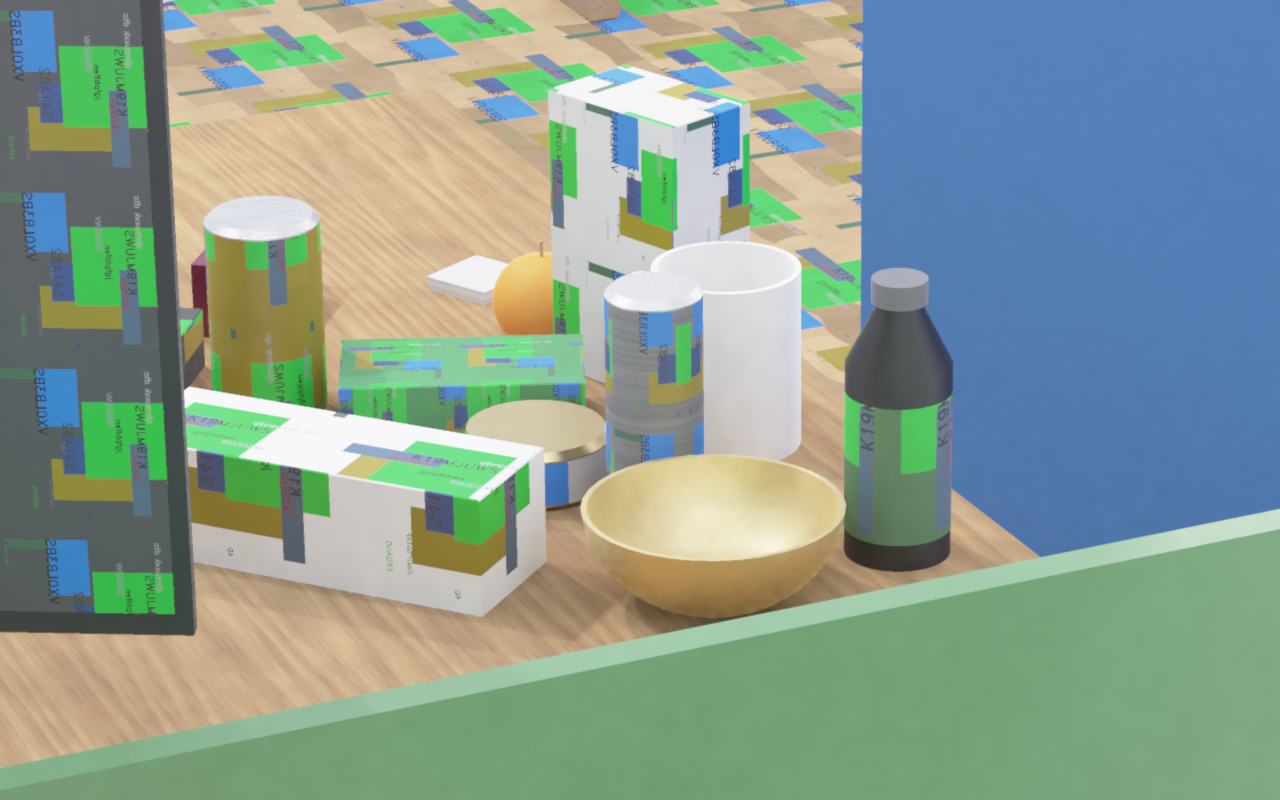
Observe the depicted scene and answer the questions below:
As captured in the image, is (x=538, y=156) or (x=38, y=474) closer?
(x=38, y=474)

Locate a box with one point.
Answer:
(362, 503)

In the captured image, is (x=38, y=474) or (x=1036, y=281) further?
(x=1036, y=281)

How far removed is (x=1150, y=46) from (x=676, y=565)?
0.76 m

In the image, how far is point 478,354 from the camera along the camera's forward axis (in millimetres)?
2571

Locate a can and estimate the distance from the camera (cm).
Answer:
(653, 368), 239.4 cm

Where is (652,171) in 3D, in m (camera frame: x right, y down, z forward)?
(0.007, -0.130, 2.550)

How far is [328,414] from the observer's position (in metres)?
2.42

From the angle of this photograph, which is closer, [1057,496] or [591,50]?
[1057,496]

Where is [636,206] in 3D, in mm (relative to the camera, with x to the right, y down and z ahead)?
(-2, -111, 2568)

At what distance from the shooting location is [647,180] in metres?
2.56

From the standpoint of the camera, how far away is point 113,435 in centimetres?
211.1

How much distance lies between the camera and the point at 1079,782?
2.12 meters

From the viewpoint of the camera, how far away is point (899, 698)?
205.8 centimetres

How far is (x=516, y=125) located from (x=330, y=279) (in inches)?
109.49

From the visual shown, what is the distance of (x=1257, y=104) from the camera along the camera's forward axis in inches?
109.66

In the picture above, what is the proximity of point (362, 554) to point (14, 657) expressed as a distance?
190mm

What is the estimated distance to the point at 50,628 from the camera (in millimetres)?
2152

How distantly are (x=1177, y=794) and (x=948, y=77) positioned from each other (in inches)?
43.62
